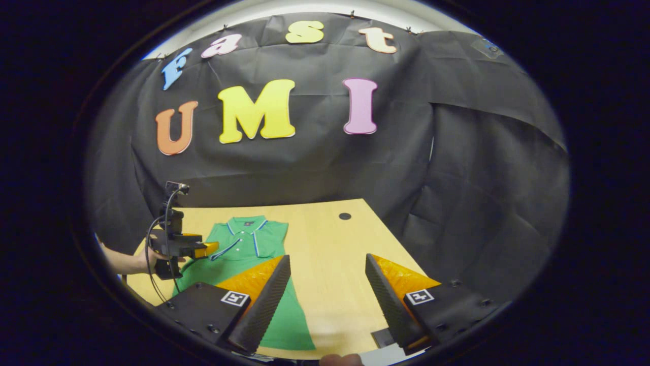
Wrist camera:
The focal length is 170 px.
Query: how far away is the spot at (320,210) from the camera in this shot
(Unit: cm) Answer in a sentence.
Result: It's 73.4 cm away.
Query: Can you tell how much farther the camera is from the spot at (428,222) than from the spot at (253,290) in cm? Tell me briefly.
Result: By about 73.0 cm.
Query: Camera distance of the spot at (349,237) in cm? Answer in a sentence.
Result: It's about 55.0 cm away.
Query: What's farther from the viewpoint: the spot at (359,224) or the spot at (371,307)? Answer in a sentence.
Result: The spot at (359,224) is more distant.
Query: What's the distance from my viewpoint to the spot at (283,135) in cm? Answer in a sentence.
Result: The camera is 64.3 cm from the spot at (283,135).
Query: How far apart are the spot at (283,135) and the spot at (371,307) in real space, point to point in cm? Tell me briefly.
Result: Best guess: 74.3 cm.
